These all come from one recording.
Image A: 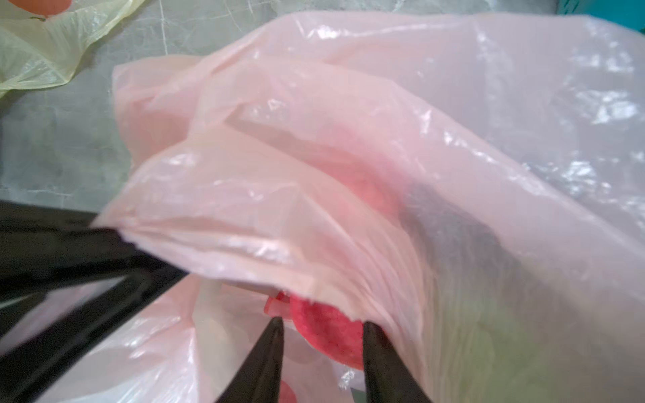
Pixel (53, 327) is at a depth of 0.058 m.
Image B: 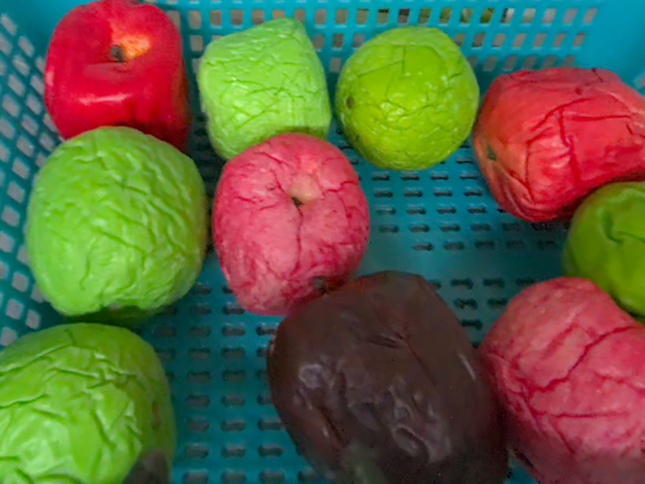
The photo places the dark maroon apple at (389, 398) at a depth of 0.185 m.
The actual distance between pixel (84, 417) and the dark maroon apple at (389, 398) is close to 0.094 m.
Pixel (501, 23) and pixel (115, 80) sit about 0.196 m from each other.
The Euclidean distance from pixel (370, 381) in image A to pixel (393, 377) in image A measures 0.019 m.
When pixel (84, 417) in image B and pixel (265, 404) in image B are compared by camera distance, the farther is pixel (265, 404) in image B.
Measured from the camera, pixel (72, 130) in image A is 0.223 m away.
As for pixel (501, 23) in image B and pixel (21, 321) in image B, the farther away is pixel (501, 23) in image B.
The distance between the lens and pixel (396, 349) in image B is 0.188 m.
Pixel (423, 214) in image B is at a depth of 0.286 m.
